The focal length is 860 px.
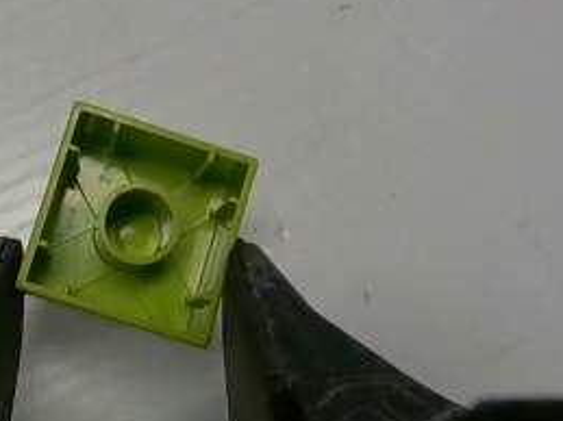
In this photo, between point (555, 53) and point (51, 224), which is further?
point (555, 53)

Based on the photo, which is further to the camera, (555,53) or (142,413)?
(555,53)

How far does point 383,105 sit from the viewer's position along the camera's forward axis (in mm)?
201

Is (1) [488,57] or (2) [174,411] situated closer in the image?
(2) [174,411]

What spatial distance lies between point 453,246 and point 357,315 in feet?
0.091

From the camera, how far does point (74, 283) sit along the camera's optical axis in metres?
0.141

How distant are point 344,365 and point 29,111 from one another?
112 millimetres

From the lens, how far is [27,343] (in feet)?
0.552

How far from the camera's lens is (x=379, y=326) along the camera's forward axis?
0.618ft

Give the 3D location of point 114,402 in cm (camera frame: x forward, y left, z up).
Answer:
(17.0, 3.4, -3.8)

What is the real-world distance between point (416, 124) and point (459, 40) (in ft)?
0.083

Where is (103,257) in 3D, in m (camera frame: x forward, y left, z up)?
(0.140, 0.030, -0.008)

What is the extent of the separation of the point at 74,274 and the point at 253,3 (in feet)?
0.284

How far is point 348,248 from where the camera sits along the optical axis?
0.191m

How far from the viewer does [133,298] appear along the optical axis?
14.3 centimetres

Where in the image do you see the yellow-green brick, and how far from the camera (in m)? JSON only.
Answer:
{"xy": [138, 220], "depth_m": 0.141}

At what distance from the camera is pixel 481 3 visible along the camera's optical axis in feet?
0.701

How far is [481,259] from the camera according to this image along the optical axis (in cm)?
19.8
